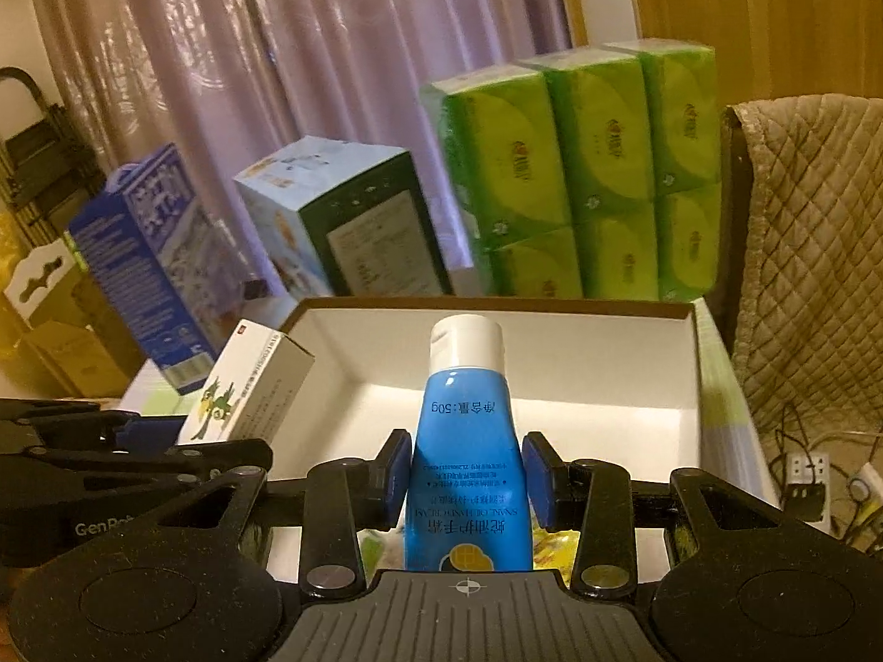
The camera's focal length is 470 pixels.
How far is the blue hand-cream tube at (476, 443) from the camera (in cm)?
13.6
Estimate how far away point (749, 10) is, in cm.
34.3
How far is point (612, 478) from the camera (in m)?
0.087
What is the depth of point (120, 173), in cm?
43.8
